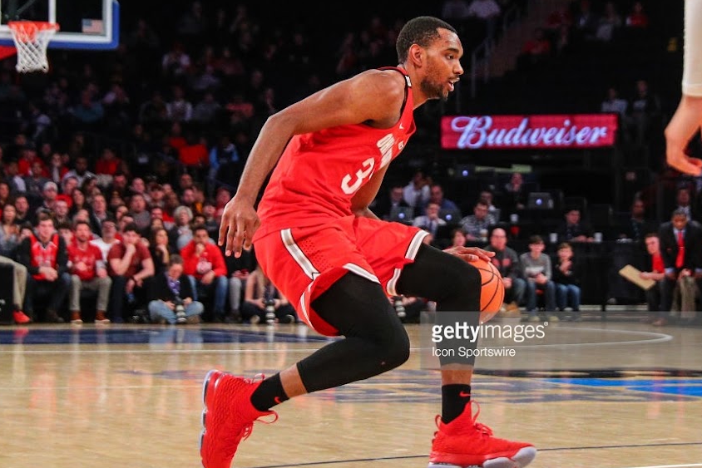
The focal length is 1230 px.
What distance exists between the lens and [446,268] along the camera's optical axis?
15.2 ft

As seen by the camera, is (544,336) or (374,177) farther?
(544,336)

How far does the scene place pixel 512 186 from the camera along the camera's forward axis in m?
20.0

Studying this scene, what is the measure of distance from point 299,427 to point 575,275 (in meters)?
12.1

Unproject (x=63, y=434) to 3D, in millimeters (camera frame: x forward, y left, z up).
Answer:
(5263, 1233, -860)

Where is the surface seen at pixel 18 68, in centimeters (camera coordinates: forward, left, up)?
(1291, 349, 174)

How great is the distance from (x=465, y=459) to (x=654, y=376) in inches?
175

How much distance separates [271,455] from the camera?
4831mm

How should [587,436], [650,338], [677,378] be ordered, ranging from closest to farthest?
1. [587,436]
2. [677,378]
3. [650,338]

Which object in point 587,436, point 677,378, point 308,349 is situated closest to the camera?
point 587,436

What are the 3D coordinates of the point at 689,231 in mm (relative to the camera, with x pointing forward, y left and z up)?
(14981, -4099, 30)

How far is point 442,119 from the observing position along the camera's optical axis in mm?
22058

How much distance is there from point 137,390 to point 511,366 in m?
3.26

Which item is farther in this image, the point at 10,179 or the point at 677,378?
the point at 10,179

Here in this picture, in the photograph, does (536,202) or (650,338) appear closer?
(650,338)

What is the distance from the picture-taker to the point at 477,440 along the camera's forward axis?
446 cm

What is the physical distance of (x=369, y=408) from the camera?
20.8 ft

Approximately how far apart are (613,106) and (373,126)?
60.1 feet

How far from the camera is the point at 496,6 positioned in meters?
25.2

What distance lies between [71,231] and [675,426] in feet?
33.8

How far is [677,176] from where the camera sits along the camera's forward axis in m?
20.0

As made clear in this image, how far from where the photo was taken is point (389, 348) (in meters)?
4.21

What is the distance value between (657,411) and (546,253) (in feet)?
36.9
